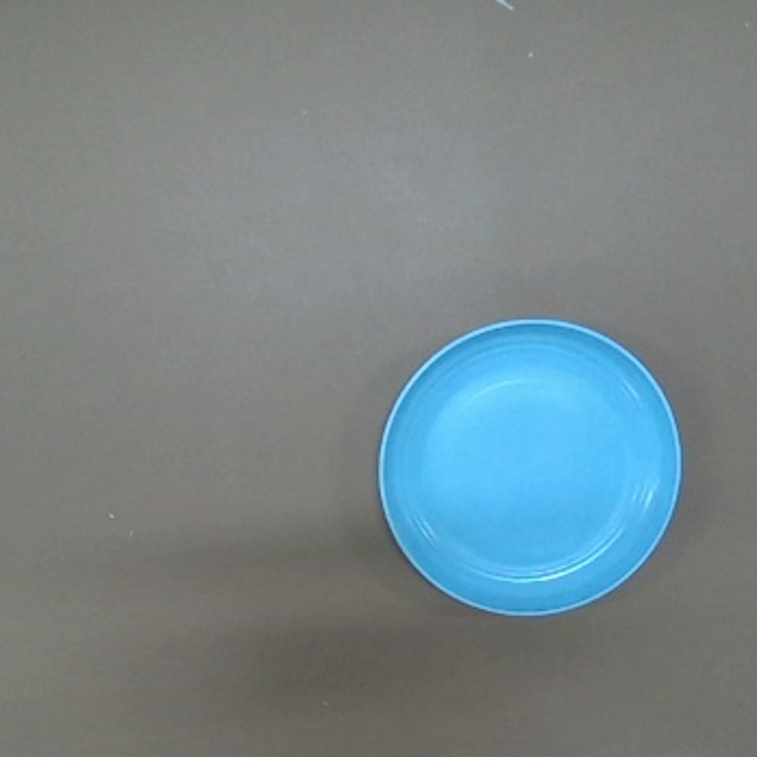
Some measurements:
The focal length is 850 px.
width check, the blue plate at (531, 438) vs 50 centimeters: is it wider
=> no
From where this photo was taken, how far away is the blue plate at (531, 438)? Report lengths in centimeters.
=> Close to 56.5 centimeters.
